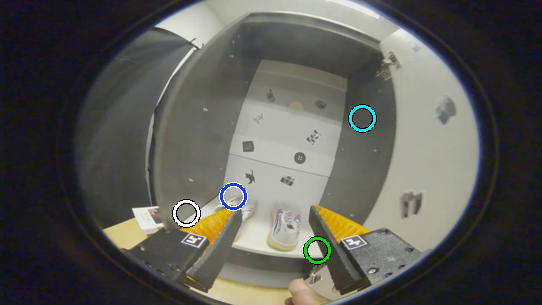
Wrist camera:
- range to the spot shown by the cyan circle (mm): 299
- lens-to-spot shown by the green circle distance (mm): 228
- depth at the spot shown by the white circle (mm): 232
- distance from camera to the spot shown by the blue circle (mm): 446
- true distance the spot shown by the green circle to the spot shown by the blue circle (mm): 339
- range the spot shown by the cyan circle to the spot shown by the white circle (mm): 518
